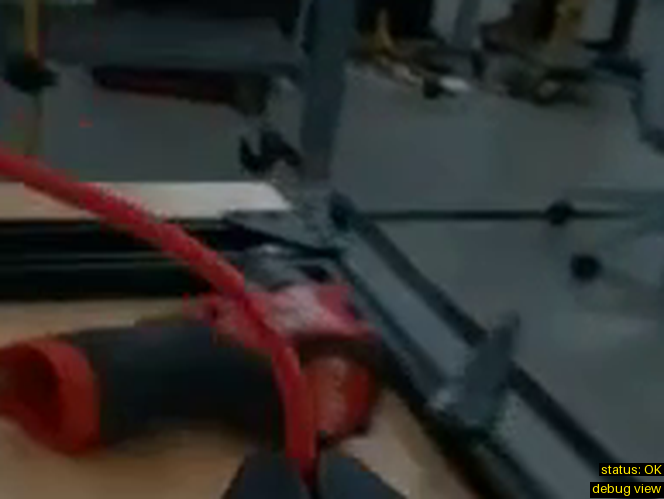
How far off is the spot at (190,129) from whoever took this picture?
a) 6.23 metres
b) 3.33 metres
b) 3.33 metres
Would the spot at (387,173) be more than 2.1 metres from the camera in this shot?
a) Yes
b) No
a) Yes
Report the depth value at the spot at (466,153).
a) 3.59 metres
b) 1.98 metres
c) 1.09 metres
a) 3.59 metres
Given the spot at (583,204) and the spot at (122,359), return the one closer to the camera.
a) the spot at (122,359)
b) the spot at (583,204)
a) the spot at (122,359)
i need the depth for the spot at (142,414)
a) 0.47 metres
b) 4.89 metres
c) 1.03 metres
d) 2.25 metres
a) 0.47 metres
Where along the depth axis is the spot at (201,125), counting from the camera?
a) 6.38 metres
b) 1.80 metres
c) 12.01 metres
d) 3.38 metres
d) 3.38 metres
